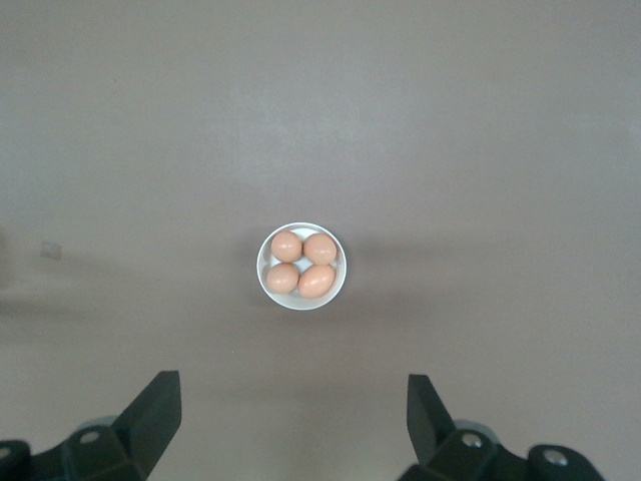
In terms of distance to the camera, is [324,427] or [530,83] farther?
[324,427]

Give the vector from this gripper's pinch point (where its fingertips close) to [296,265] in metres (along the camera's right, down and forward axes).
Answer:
(-0.025, -0.028, 0.369)

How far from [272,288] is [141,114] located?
299mm

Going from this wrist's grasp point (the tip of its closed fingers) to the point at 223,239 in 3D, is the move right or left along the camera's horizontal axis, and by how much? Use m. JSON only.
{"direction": "left", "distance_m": 0.132}

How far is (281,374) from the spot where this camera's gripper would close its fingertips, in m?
0.452

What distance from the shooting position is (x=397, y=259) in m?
0.560

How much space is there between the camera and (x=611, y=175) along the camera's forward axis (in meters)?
0.538

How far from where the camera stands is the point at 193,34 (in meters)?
0.512

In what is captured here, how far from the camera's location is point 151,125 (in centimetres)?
53.1

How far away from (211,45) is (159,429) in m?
0.511

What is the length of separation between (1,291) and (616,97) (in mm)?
917

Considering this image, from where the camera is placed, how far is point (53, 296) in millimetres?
571

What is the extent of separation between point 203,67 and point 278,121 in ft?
0.403

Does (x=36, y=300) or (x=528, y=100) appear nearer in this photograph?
(x=528, y=100)

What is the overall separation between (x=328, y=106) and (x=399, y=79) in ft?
0.334

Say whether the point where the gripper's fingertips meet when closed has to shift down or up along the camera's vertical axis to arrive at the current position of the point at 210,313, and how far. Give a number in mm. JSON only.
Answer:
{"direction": "down", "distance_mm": 46}

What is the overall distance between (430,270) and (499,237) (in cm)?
10.8

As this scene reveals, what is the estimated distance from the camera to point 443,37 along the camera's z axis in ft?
1.674

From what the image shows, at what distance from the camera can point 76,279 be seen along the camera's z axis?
0.567 meters

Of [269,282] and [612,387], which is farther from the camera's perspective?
[612,387]

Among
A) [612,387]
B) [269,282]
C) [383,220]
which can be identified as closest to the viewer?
[269,282]

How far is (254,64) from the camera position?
517 millimetres

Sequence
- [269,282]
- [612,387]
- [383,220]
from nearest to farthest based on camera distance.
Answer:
[269,282] < [383,220] < [612,387]

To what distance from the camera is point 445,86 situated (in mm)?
520

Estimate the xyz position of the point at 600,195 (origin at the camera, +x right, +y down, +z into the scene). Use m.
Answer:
(0.392, -0.065, 0.543)

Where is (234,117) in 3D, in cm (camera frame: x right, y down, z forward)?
(-12.1, -17.0, 52.9)

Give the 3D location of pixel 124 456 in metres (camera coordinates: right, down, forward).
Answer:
(-0.055, 0.059, 0.106)
